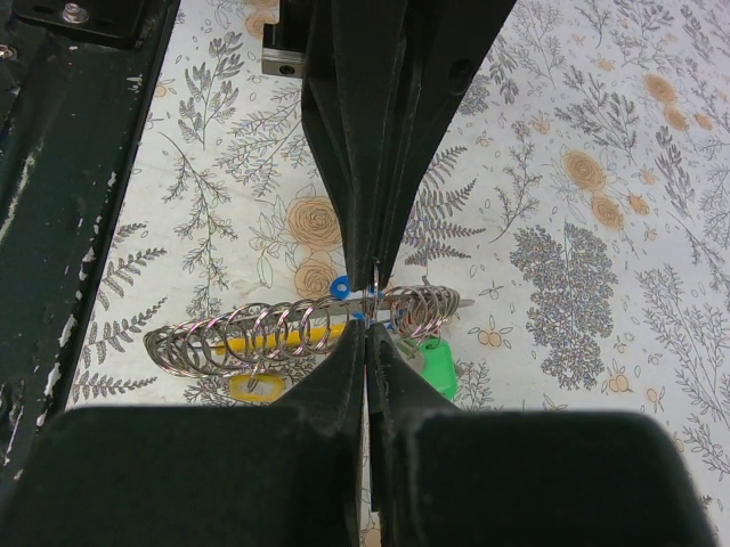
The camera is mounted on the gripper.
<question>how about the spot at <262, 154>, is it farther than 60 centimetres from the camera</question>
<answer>no</answer>
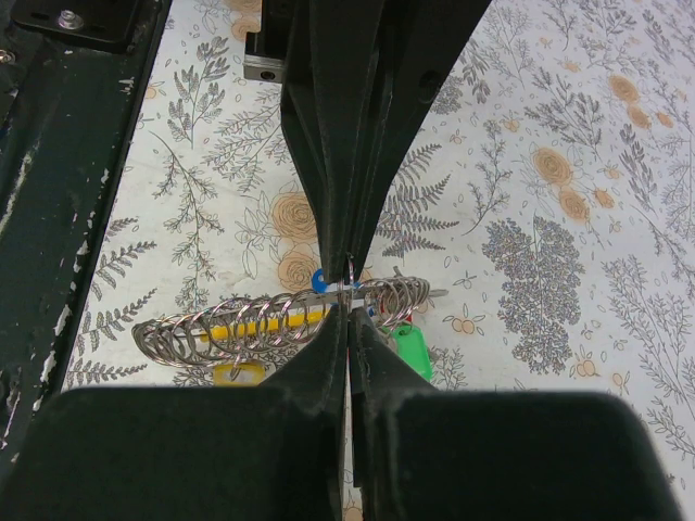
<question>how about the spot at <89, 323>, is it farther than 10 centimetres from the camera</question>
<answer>yes</answer>
